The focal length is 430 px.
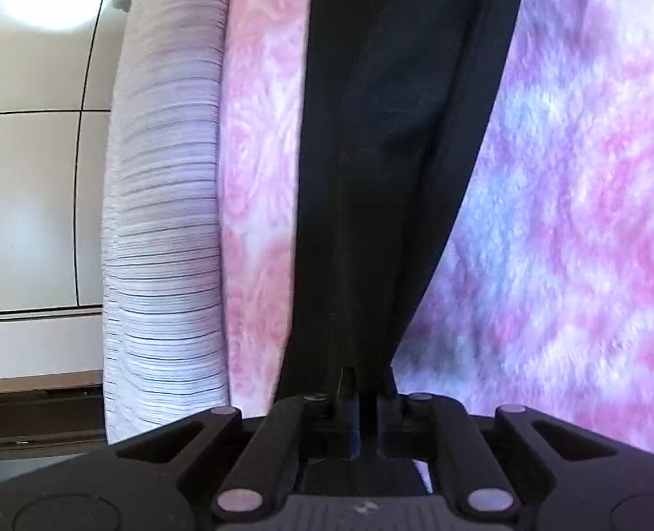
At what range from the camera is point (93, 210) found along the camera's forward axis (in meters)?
1.660

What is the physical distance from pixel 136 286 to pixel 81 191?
4.870 ft

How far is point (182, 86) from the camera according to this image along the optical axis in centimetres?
43.0

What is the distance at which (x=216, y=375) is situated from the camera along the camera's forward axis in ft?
1.581

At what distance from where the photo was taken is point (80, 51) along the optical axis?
159.6 cm

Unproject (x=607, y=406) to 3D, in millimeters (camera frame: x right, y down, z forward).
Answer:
(107, 54, 132)

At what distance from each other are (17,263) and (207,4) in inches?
63.33

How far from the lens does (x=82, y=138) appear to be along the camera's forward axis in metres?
1.629

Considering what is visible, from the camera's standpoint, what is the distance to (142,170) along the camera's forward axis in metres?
0.447

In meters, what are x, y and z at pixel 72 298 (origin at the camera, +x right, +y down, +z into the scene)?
(-1.103, 0.128, 1.608)

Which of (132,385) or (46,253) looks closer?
(132,385)

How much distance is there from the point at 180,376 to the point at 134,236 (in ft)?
0.558

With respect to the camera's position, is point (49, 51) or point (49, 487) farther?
point (49, 51)

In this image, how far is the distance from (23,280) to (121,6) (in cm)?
133.1

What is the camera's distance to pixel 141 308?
0.471 meters

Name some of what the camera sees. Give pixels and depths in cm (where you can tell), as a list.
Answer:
- pink fleece blanket (632,195)
- striped grey sheet (168,229): 44.9 cm
- black garment (402,109)

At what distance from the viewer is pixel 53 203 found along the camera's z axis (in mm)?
1566

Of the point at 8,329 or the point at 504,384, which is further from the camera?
the point at 8,329
